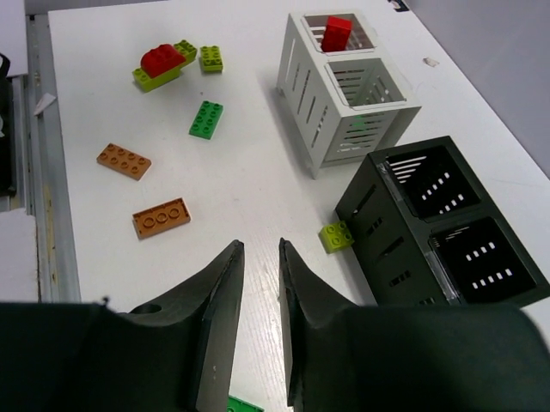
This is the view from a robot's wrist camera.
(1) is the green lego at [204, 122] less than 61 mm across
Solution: Yes.
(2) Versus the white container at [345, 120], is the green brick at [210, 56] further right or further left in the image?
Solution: Left.
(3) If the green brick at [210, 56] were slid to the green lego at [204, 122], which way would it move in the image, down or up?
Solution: Down.
